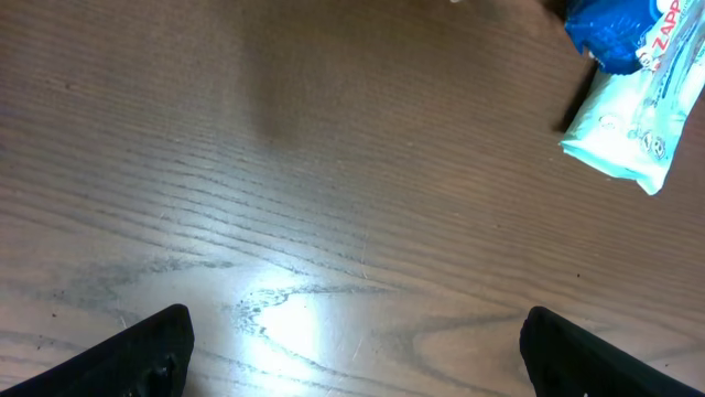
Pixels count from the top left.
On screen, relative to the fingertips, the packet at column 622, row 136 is higher.
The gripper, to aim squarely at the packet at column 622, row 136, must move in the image up.
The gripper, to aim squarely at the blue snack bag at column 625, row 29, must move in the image up.
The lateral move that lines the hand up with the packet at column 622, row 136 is 162 millimeters to the right.
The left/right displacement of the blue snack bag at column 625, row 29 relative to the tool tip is 139 millimeters to the right.
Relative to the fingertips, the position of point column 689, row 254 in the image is higher.
